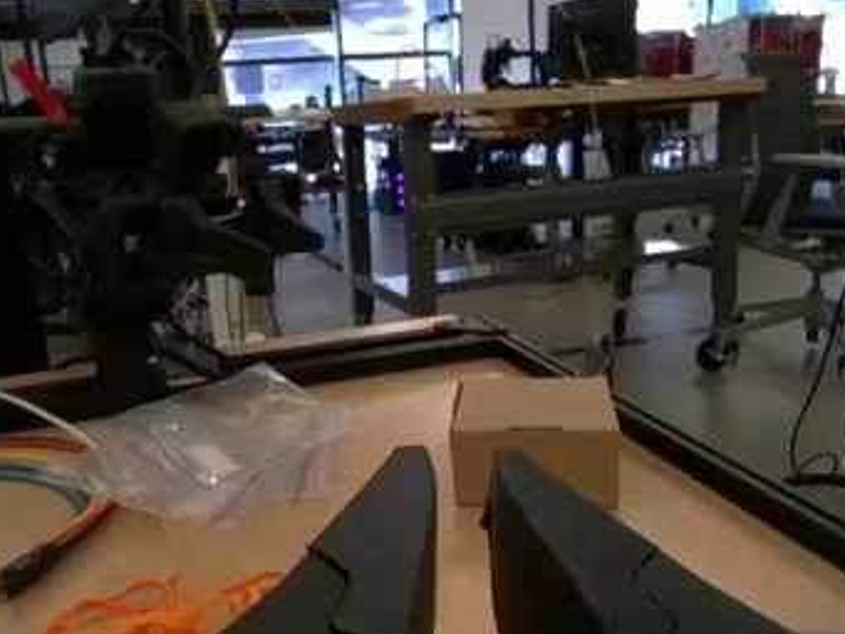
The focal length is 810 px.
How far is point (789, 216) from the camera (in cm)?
305.7
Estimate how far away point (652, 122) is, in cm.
308.9
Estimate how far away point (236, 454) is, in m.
0.593
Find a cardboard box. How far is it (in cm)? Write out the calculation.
Position in the image: (548, 417)
Opposite edges: (452, 442), (618, 442)
Apparent size = 618 − 452 = 166 px
Physical size ≈ 10.2 cm
Distance = focal length × physical size / apparent size = 810 × 10.2 / 166 = 49.8 cm
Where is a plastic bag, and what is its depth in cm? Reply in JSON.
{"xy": [219, 451], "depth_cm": 59.8}
